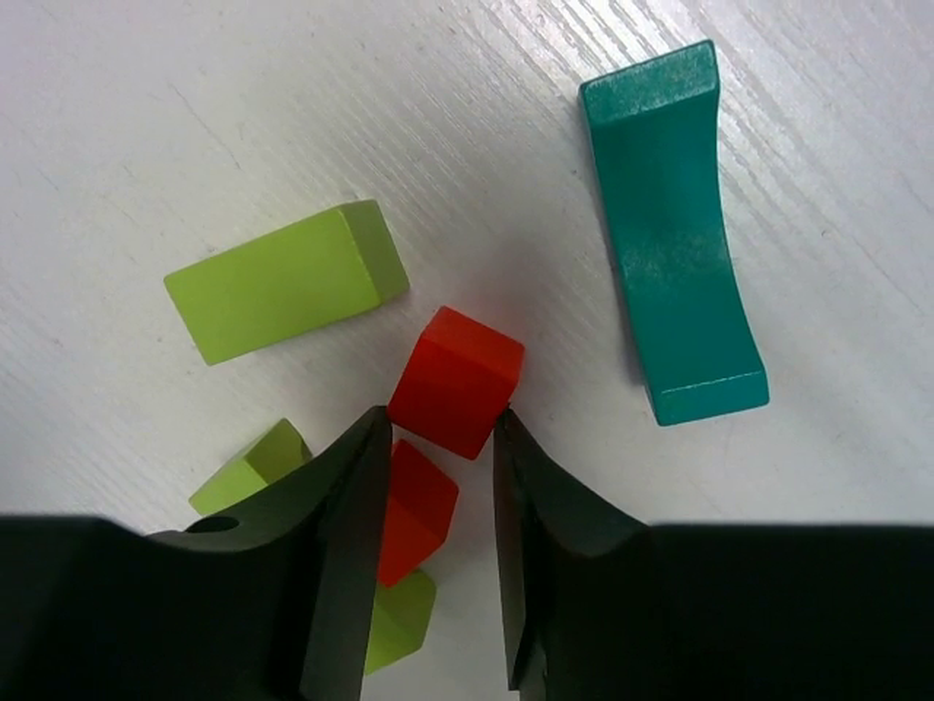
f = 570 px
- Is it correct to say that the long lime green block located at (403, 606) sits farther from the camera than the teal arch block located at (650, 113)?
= yes
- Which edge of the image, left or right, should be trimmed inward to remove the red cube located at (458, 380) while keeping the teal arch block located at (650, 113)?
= left
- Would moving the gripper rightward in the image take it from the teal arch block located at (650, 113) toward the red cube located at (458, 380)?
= no
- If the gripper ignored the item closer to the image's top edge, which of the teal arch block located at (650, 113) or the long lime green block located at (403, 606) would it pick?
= the long lime green block
